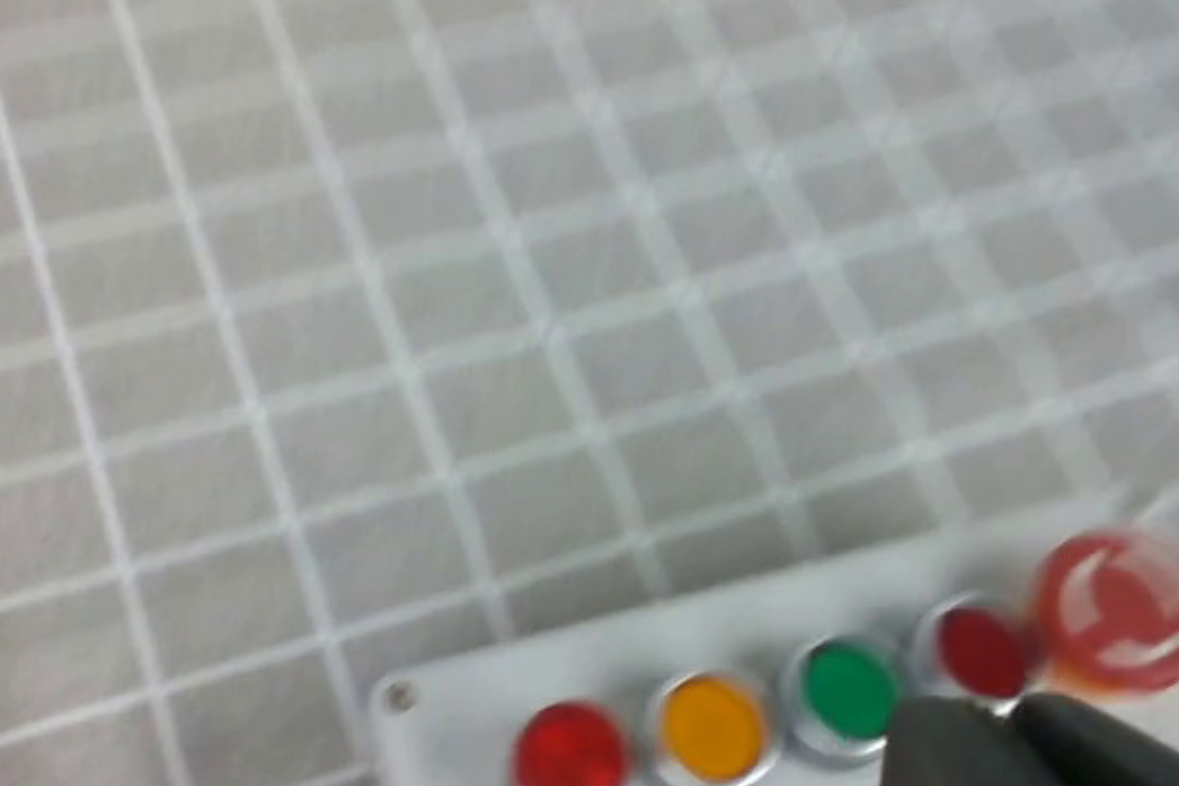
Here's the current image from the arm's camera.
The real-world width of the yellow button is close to 2.5 cm.
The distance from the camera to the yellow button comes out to 33.0 cm.
